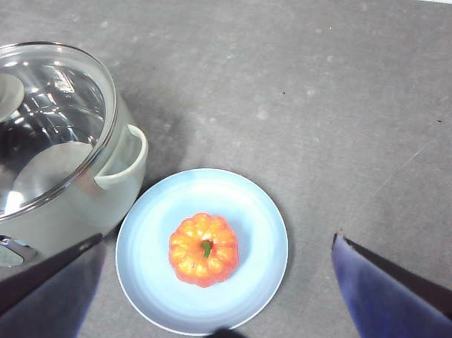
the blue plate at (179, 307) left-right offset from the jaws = 0.044 metres to the left
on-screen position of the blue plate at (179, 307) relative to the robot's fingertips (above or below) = below
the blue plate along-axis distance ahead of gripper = 0.184 metres
